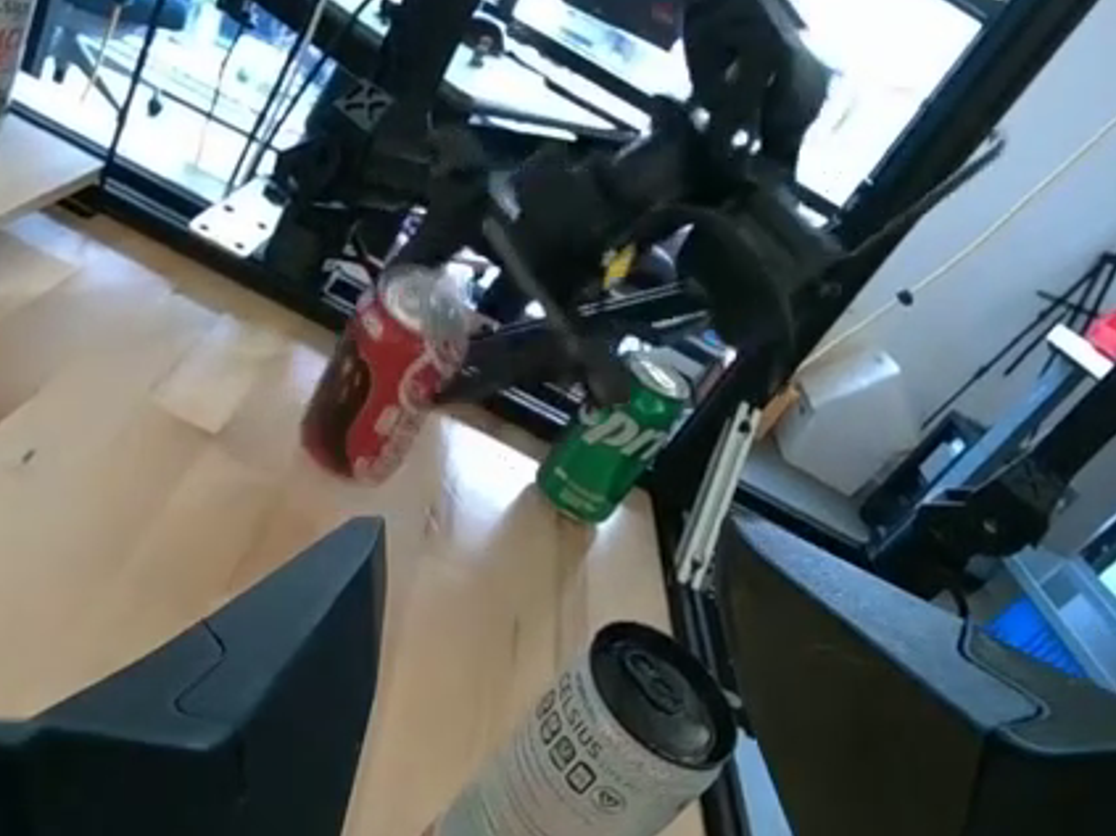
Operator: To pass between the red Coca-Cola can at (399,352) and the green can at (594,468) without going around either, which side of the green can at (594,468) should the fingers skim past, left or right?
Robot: Left
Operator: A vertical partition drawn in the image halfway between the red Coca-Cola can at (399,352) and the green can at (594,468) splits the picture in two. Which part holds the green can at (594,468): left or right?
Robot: Right
